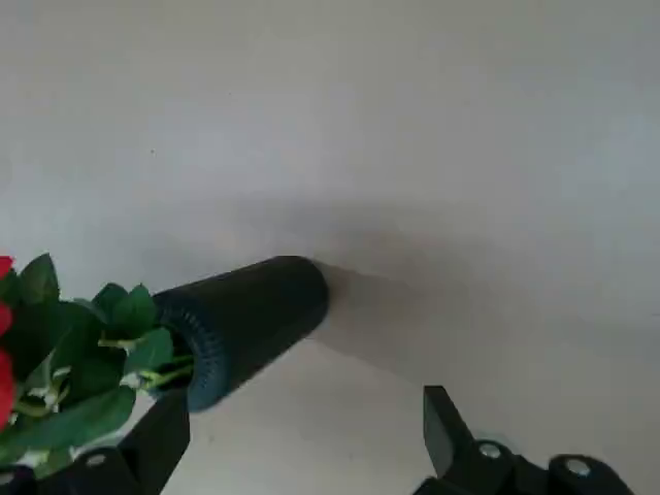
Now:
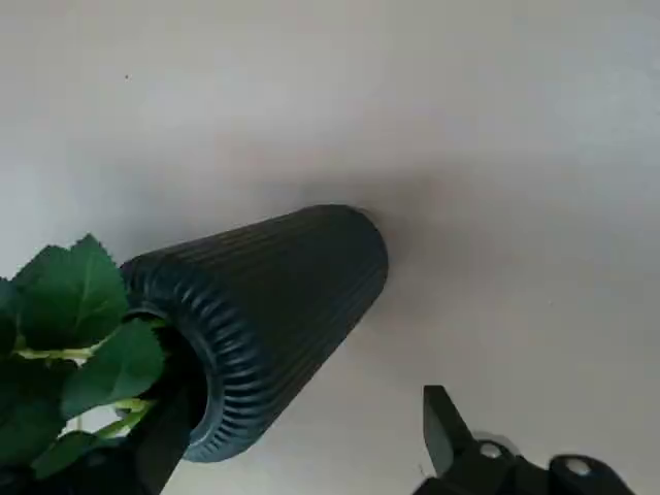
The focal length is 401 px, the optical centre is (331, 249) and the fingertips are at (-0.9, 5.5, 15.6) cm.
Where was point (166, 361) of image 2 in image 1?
[174, 352]
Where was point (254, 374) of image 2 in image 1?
[222, 362]
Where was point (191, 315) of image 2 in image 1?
[188, 326]
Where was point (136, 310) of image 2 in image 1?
[159, 322]
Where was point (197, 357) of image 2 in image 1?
[190, 350]
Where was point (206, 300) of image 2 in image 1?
[197, 318]
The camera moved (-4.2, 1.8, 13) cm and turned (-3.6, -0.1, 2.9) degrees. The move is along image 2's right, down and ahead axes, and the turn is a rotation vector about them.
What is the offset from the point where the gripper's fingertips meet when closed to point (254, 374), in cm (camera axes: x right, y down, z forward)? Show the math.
In image 1: (222, 362)
Lens distortion: small
Corrected for the turn = (222, 362) rotated by (3.6, 0.1, -2.9) degrees = (230, 340)
Disparity in y = 340 - 374 = -34 px
Pixels from centre = 340 - 249 = 91 px
Depth = (focal length × move down - pixels from centre × move ahead) / disparity = (401 × 1.8 - 91 × 13) / (-34) = (721.8 - 1183) / (-34) = -461.2 / (-34) = 13.6 cm
Right of the camera = (x - centre x) × depth / focal length = (254 - 331) × 13.6 / 401 = -2.6 cm
Down from the camera = (y - centre y) × depth / focal length = (374 - 249) × 13.6 / 401 = 4.2 cm
Offset = (right, down, depth) - fingertips = (-2.6, 4.2, 13.6) - (-0.9, 5.5, 15.6) = (-1.7, -1.3, -2.0) cm
Is that point where the fingertips would close? maybe
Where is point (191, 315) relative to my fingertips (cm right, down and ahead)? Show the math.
In image 1: (188, 326)
Lens distortion: small
Corrected for the turn = (188, 326) rotated by (3.6, 0.1, -2.9) degrees = (194, 307)
Disparity in y = 307 - 315 = -8 px, too small to triangulate
Depth by eye ≈ 14.4 cm
Right of the camera = (x - centre x) × depth / focal length = (191 - 331) × 14.4 / 401 = -5.0 cm
Down from the camera = (y - centre y) × depth / focal length = (315 - 249) × 14.4 / 401 = 2.4 cm
Offset = (right, down, depth) - fingertips = (-5.0, 2.4, 14.4) - (-0.9, 5.5, 15.6) = (-4.1, -3.1, -1.2) cm
Is that point where the fingertips would close? no
